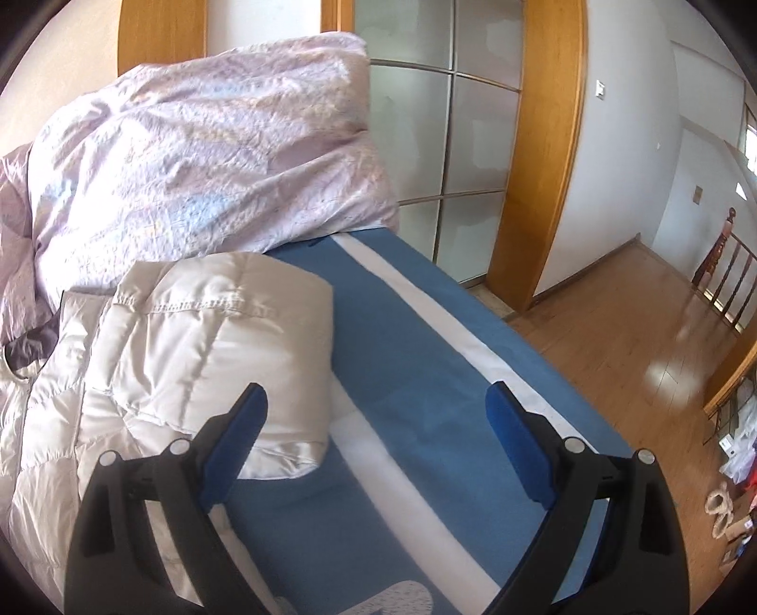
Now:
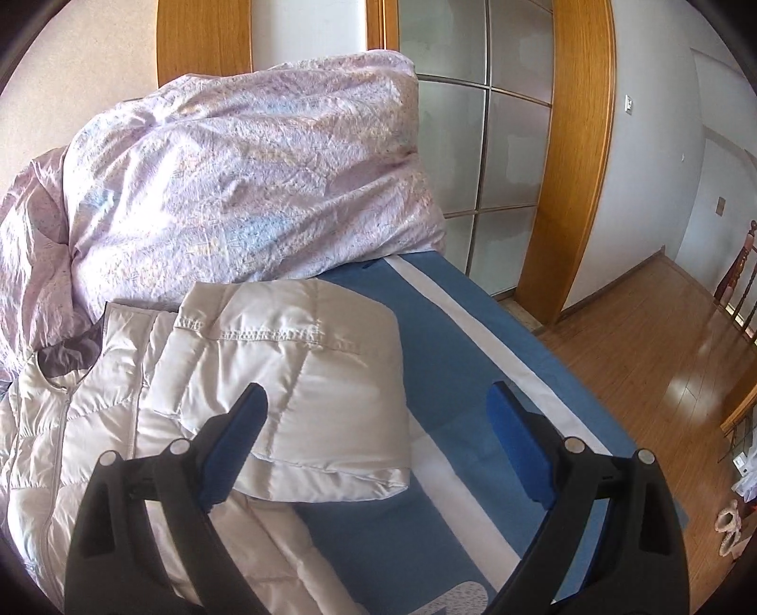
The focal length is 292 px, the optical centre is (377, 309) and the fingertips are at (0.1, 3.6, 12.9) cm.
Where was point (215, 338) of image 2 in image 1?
[147, 312]
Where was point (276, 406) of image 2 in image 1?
[190, 375]
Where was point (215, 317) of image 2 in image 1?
[149, 293]
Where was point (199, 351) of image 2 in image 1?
[131, 325]
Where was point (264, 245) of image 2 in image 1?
[205, 224]
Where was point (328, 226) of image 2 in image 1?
[269, 203]
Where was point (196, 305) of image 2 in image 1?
[132, 281]
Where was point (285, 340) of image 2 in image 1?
[205, 309]
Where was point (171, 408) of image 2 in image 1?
[105, 383]
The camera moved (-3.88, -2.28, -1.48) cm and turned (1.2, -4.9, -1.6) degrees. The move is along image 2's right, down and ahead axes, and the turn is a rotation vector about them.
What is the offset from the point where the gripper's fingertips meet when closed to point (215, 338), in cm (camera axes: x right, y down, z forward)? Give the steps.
In image 1: (147, 312)
Lens distortion: too large to triangulate
Depth ≈ 21.3 cm
Right of the camera ≈ -13.3 cm
Down from the camera ≈ 2.4 cm
From the fingertips = (right, down, depth) - fingertips = (-13.3, 2.4, 21.3) - (0.1, 3.6, 12.9) = (-13.4, -1.2, 8.4) cm
Is that point where the fingertips would close? no
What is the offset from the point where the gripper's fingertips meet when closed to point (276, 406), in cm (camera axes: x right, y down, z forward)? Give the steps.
In image 1: (190, 375)
Lens distortion: too large to triangulate
Depth ≈ 17.5 cm
Right of the camera ≈ -6.6 cm
Down from the camera ≈ 6.4 cm
From the fingertips = (right, down, depth) - fingertips = (-6.6, 6.4, 17.5) - (0.1, 3.6, 12.9) = (-6.7, 2.8, 4.6) cm
Is that point where the fingertips would close? no
